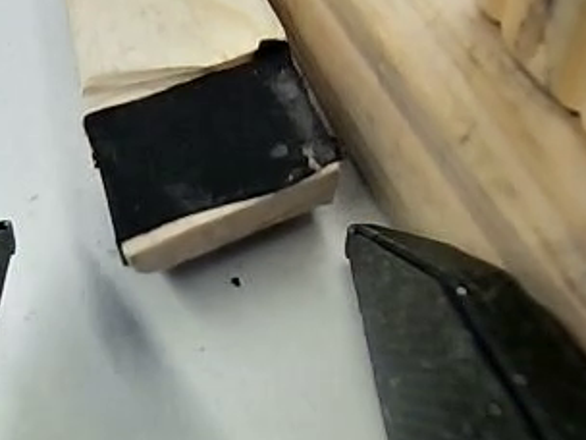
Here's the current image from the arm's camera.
Going straight from the crossbar seen at (153,8) to the seat board seen at (425,126) covers 5.2cm.
The crossbar seen at (153,8) is at a depth of 10.1cm.
distance from the spot at pixel (180,201) to the spot at pixel (286,296) is roughly 2.6cm
